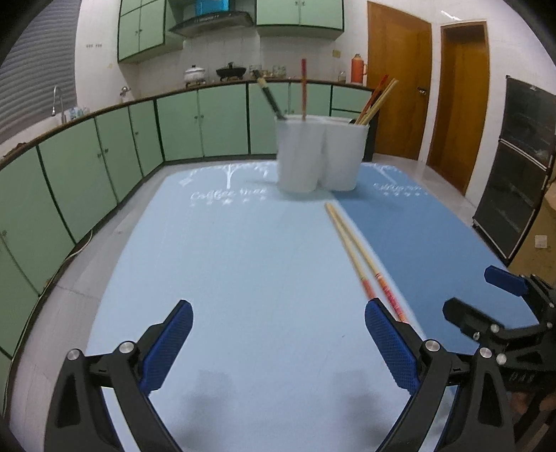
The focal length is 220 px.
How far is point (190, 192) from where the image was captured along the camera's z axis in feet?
1.208

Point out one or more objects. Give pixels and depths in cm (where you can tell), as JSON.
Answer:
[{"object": "light blue mat", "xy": [225, 281], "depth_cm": 21.1}, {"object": "white two-cup utensil holder", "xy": [321, 155], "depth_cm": 33.8}, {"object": "dark cabinet", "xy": [520, 167]}]

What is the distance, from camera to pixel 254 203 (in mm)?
335

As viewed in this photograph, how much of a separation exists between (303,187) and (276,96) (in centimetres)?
169.7

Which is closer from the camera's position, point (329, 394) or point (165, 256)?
point (329, 394)

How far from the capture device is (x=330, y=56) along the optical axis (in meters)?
1.796

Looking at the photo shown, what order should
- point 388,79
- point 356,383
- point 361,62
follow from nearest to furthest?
point 356,383
point 361,62
point 388,79

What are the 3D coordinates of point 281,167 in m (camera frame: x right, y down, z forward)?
(0.005, -0.096, 0.350)

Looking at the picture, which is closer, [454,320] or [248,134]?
[454,320]

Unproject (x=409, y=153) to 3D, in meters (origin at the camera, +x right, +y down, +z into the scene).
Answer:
(1.720, -0.981, 2.391)

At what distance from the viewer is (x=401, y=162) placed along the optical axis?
2.239 meters

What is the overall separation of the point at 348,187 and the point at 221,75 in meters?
2.076

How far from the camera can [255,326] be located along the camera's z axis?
0.172m

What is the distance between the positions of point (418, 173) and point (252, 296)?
8.098 feet

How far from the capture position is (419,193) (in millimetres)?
389

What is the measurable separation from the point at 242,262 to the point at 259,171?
0.828 ft

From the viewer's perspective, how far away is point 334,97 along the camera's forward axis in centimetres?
164.4

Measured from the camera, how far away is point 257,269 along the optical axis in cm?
22.6
